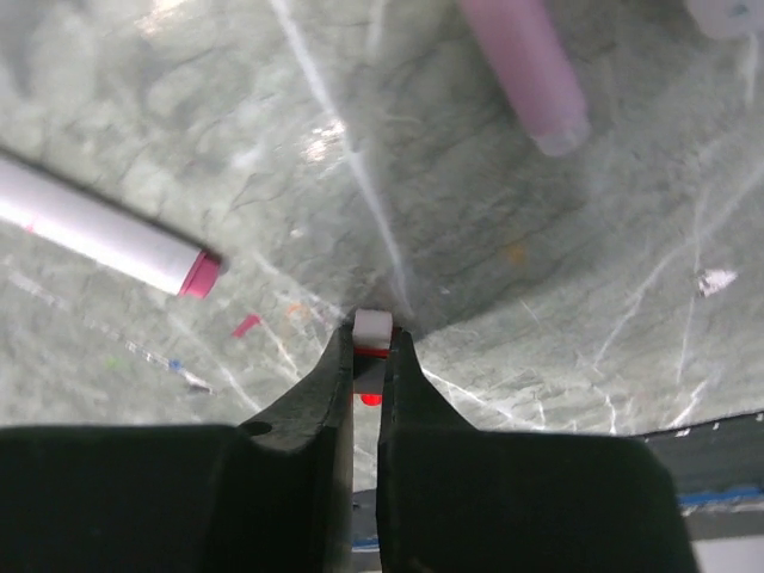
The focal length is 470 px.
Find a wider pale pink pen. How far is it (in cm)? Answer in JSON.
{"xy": [525, 66], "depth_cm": 8.0}
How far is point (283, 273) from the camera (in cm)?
13.5
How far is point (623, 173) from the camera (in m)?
0.100
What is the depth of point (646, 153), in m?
0.096
